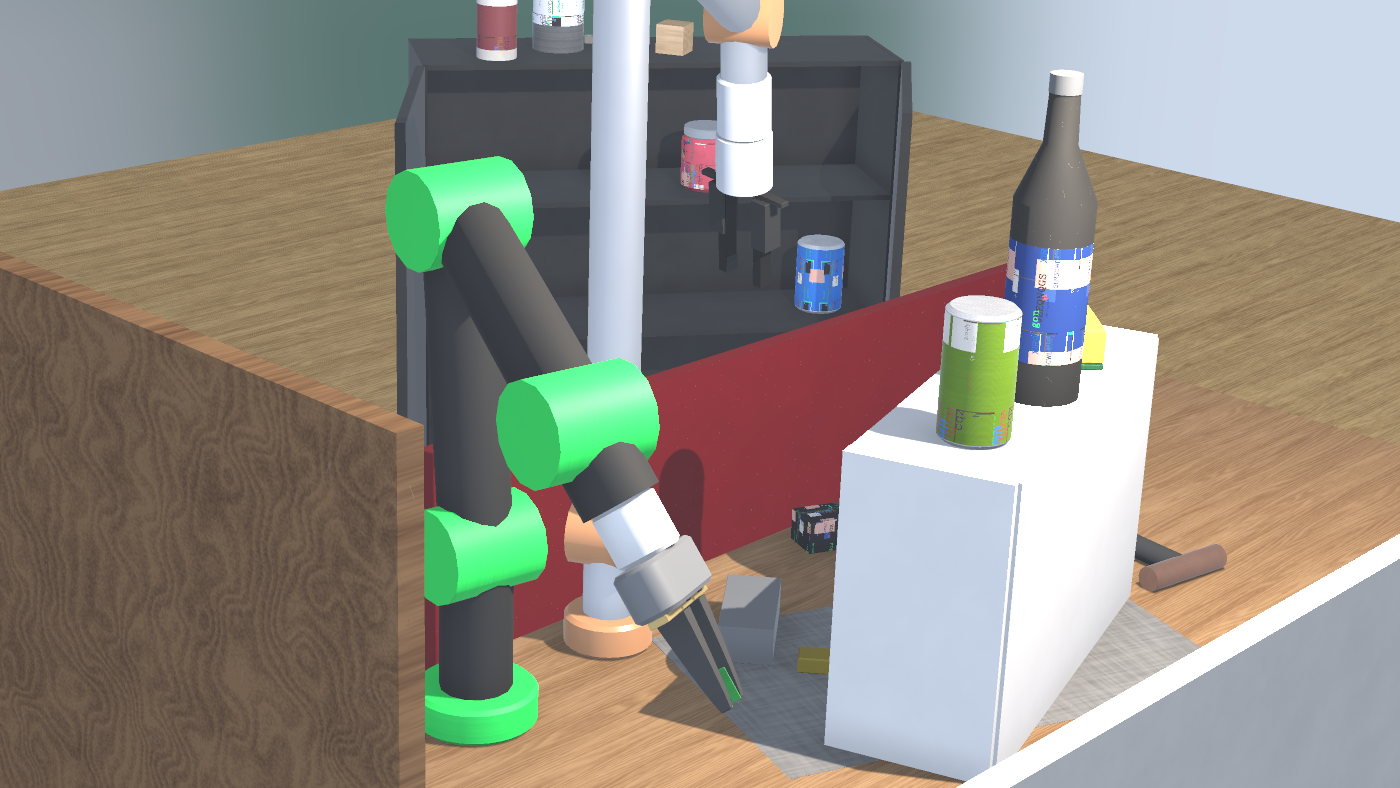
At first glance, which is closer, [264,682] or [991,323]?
[264,682]

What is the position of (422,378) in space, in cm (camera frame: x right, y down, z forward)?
(-40.5, -2.3, 332.7)

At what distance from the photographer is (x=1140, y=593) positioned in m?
2.393

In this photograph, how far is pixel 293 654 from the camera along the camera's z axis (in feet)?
4.587

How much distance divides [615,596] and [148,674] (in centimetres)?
73.1

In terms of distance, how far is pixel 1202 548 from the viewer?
2.445 meters

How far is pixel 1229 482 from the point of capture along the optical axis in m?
2.699

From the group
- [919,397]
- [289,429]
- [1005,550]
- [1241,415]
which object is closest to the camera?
[289,429]

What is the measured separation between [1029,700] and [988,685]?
0.113 m

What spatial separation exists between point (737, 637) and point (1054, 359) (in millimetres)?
410

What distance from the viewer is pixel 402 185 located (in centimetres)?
191.7

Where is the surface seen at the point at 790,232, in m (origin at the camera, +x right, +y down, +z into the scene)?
(0.145, -0.259, 3.662)

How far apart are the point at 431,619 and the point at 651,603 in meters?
0.713

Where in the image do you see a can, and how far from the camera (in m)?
(978, 372), 1.949 m

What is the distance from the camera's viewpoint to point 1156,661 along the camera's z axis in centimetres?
224.3

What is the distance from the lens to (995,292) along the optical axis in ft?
9.809

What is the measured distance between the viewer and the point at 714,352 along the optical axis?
370.4 cm

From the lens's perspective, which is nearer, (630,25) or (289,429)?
(289,429)

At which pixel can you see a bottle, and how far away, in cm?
(1053, 253), 203.6 cm
